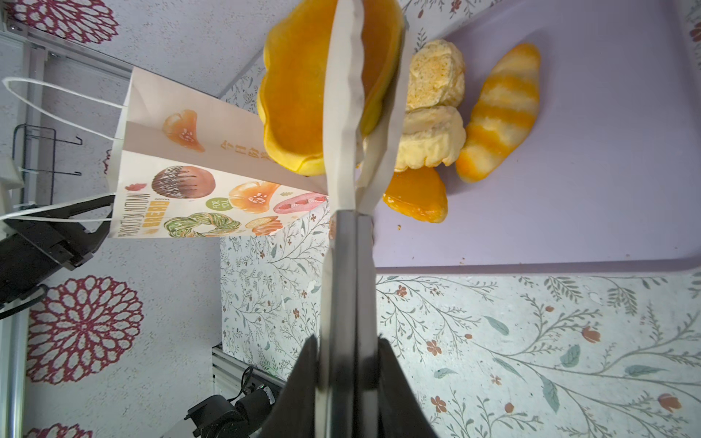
Give the depth of point column 95, row 33 relative to the camera. Report lengths in centimeters.
It's 55.8 cm away.
Which is more close to camera, point column 458, row 244 or point column 278, row 302?
Going with point column 458, row 244.
Range to point column 553, row 150? Report lengths in centimeters.
About 23.9 cm from the camera.
Estimate the distance from the camera to point column 559, row 224. Report lengths in centimeters.
Maybe 23.4 cm.
